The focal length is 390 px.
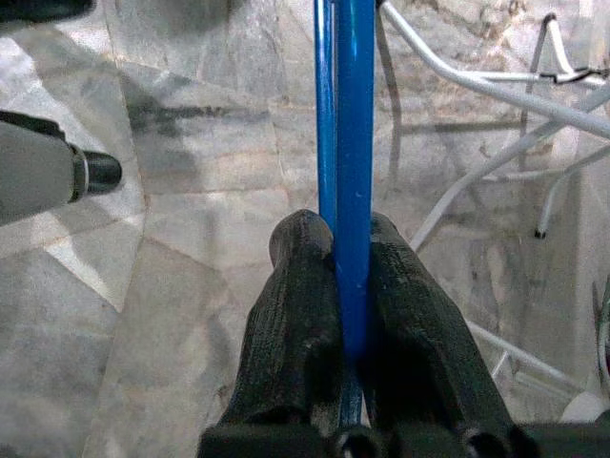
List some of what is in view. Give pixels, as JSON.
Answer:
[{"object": "blue hanger", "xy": [345, 144]}]

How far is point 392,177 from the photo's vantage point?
88.4cm

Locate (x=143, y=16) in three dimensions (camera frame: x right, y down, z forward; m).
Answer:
(-0.269, -0.355, 0.655)

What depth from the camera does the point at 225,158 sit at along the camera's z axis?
73.4 cm

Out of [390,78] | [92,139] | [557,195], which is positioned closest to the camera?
[92,139]

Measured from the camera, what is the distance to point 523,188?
104.6 centimetres

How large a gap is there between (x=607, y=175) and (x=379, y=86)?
2.749 ft

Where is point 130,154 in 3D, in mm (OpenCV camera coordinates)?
(-298, -125, 671)

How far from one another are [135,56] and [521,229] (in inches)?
40.11

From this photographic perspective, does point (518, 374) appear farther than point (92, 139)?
Yes

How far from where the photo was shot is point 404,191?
2.959 ft

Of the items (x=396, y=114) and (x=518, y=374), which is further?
(x=518, y=374)

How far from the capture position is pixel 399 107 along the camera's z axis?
2.863 ft

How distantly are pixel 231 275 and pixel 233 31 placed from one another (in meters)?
0.458

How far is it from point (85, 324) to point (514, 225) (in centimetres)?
104.1

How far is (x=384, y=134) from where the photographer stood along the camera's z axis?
33.99 inches

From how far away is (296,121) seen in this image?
2.556 ft

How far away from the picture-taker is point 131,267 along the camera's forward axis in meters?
0.696
